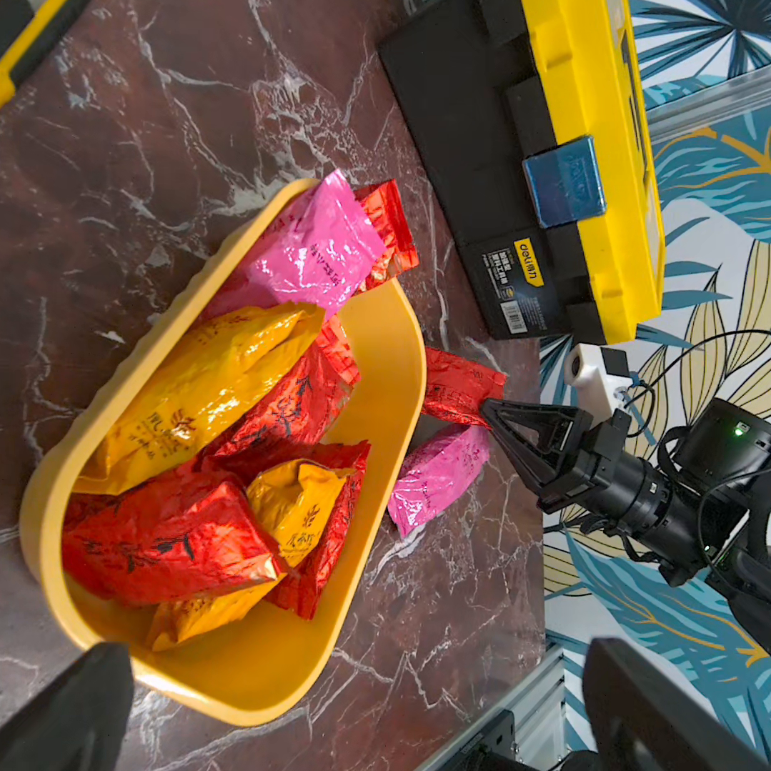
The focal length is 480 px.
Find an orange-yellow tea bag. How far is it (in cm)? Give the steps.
Position in the image: (231, 355)
Edges: (96, 493), (286, 303)
Size in the image = √((286 − 96)² + (493 − 303)²) = 269 px
Physical size ≈ 10.3 cm
Depth = focal length × physical size / size in the image = 480 × 10.3 / 269 = 18.4 cm
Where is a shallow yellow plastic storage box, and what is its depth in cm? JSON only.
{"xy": [241, 673], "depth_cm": 23.5}
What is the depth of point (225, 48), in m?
0.305
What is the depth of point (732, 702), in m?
0.598
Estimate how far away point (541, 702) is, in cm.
64.4
